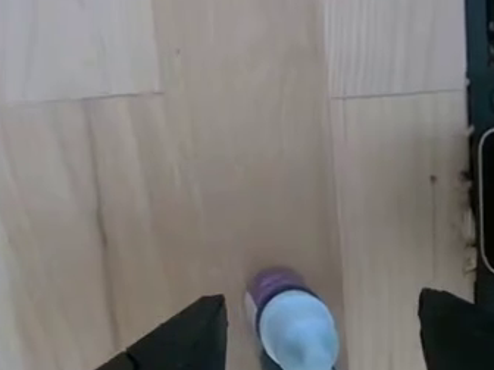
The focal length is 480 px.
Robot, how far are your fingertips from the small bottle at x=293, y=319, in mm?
It measures 8 mm.

